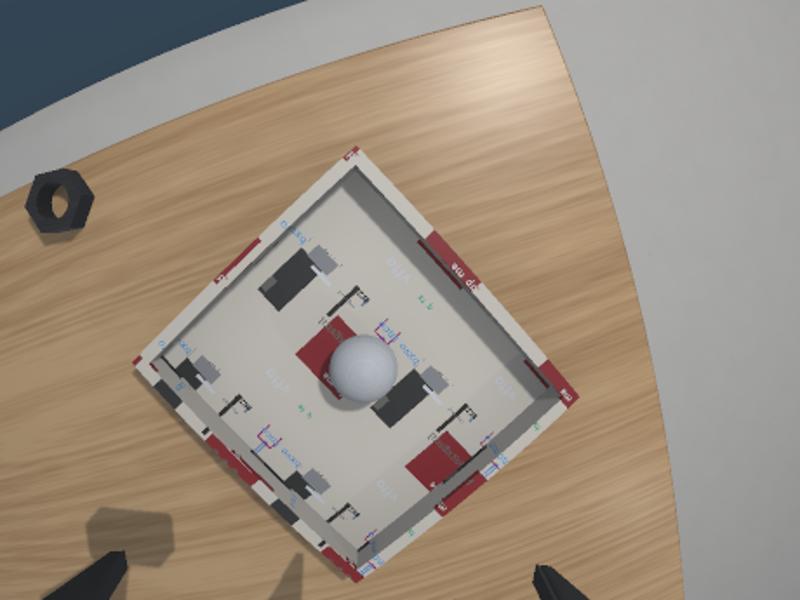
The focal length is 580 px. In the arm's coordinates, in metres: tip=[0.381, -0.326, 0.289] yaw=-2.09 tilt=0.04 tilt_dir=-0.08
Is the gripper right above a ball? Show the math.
Ball: at (364, 369)
Going straight down, the gripper lands at: (347, 377)
Offset right in the image ~ 0.009 m
Offset up in the image ~ 0.005 m
Image right, in the arm's axes = (cos(yaw), sin(yaw)) = (cos(-2.09), sin(-2.09)) = (-0.496, -0.868)
Image up, in the arm's axes = (-sin(yaw), cos(yaw)) = (0.868, -0.496)
Move = offset right * image right + offset up * image up = 0.009 * (-0.496, -0.868) + 0.005 * (0.868, -0.496) = (0.000, -0.010) m
New position = tip + move = (0.381, -0.326) + (0.000, -0.010) = (0.381, -0.336) m
Length of the move = sqrt(0.000**2 + (-0.010)**2) = 0.010 m
Lined up (within 0.02 m)? 0.010 < 0.02, so yes
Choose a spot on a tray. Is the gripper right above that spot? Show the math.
Tray: at (287, 393)
Going straight down, the gripper lands at: (347, 377)
Offset right in the image ~ -0.038 m
Offset up in the image ~ -0.022 m
Image right, in the arm's axes = (cos(yaw), sin(yaw)) = (cos(-2.09), sin(-2.09)) = (-0.496, -0.868)
Image up, in the arm's axes = (-sin(yaw), cos(yaw)) = (0.868, -0.496)
Move = offset right * image right + offset up * image up = -0.038 * (-0.496, -0.868) + (-0.022) * (0.868, -0.496) = (0.000, 0.044) m
New position = tip + move = (0.381, -0.326) + (0.000, 0.044) = (0.381, -0.282) m
Length of the move = sqrt(0.000**2 + 0.044**2) = 0.044 m
Lined up (within 0.02 m)? 0.044 >= 0.02, so no
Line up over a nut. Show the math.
Nut: at (46, 195)
Going straight down, the gripper lands at: (347, 377)
Offset right in the image ~ -0.203 m
Offset up in the image ~ 0.102 m
Image right, in the arm's axes = (cos(yaw), sin(yaw)) = (cos(-2.09), sin(-2.09)) = (-0.496, -0.868)
Image up, in the arm's axes = (-sin(yaw), cos(yaw)) = (0.868, -0.496)
Move = offset right * image right + offset up * image up = -0.203 * (-0.496, -0.868) + 0.102 * (0.868, -0.496) = (0.189, 0.126) m
New position = tip + move = (0.381, -0.326) + (0.189, 0.126) = (0.570, -0.200) m
Length of the move = sqrt(0.189**2 + 0.126**2) = 0.227 m
Lined up to begin with (within 0.02 m)? 0.227 >= 0.02, so no
